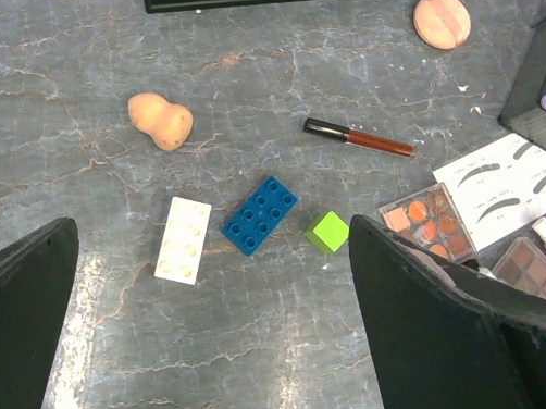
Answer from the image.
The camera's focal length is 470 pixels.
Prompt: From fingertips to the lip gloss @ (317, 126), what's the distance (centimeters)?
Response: 28.2

